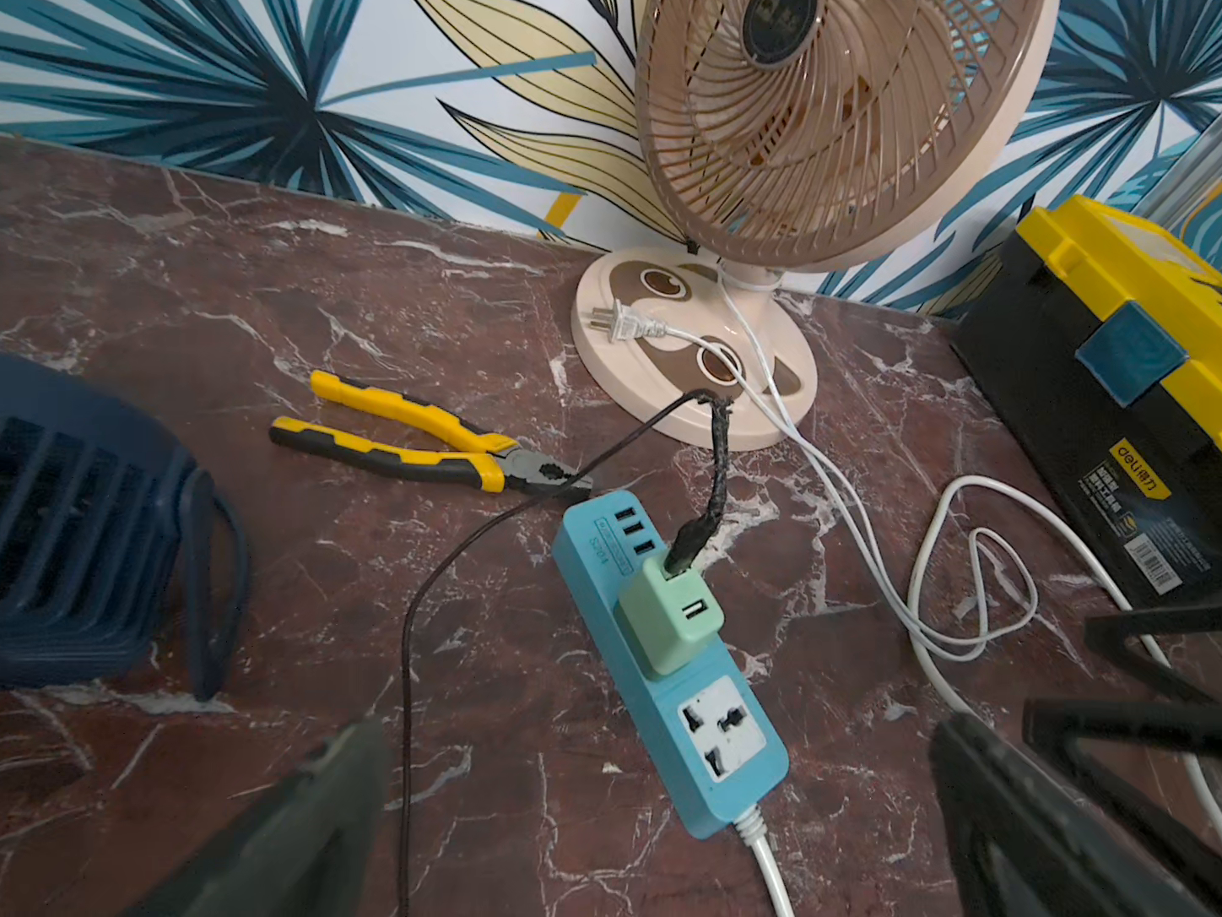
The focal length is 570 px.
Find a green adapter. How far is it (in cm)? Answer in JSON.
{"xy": [667, 614], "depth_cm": 24.4}
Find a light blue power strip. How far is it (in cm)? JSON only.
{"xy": [705, 806], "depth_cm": 24.6}
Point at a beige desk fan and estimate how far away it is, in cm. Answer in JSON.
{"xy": [840, 86], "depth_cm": 29.7}
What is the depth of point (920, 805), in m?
0.307
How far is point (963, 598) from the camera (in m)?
0.417
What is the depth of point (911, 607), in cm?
38.7
